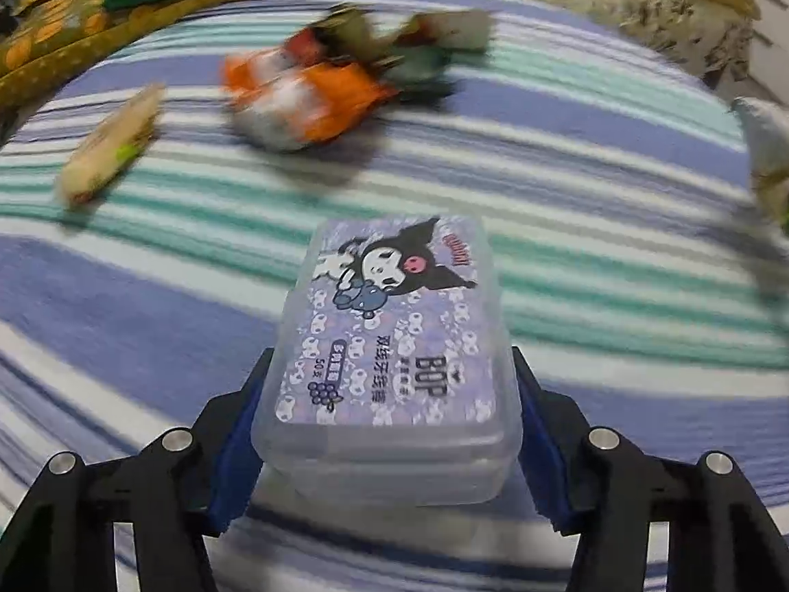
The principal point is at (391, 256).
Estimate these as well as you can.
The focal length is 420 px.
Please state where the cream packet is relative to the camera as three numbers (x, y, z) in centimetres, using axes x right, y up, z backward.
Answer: (-15.7, 6.2, -19.3)
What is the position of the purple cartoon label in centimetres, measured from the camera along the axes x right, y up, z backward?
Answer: (0.1, -1.9, -9.9)
